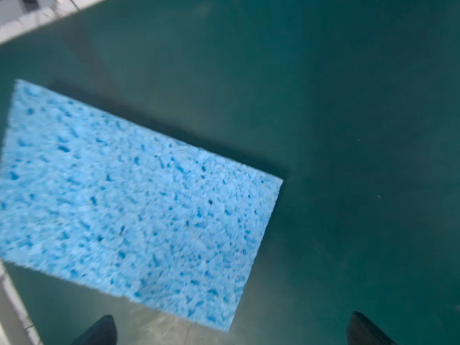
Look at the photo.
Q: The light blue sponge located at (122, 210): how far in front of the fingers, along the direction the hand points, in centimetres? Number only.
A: 3.1
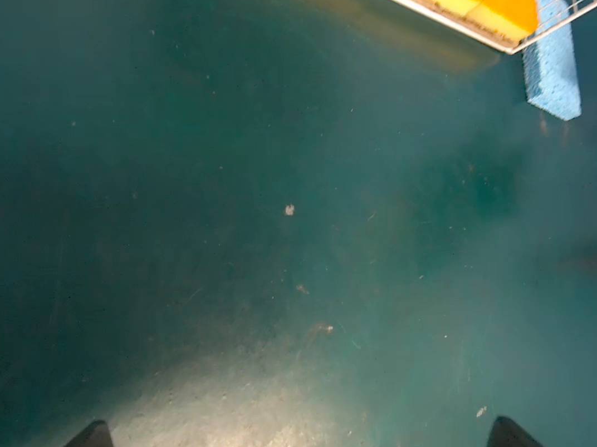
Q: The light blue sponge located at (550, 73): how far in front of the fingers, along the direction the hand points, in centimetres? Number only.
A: 30.0
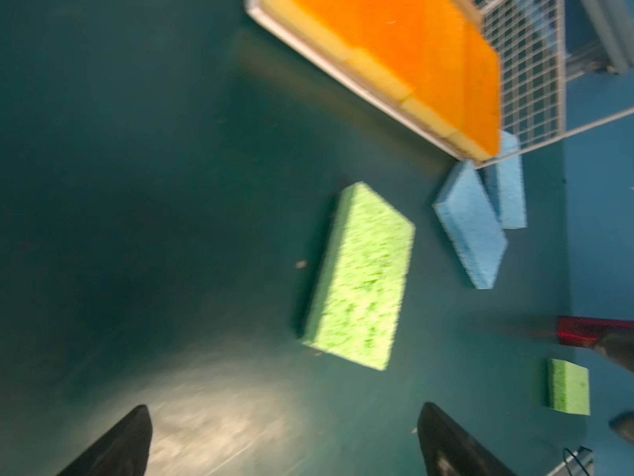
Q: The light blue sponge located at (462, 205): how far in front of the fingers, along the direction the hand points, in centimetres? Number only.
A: 20.9
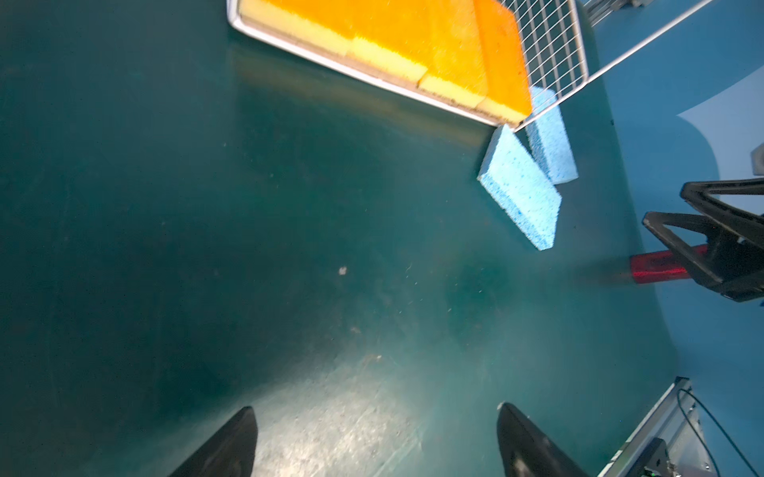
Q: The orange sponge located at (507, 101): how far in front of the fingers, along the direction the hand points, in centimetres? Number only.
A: 23.1
